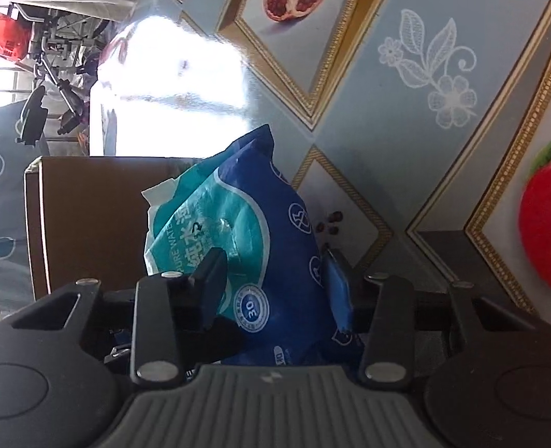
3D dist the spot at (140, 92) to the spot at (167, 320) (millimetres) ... 348
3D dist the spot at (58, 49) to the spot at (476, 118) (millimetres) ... 2364
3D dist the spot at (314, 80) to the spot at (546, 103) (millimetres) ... 113
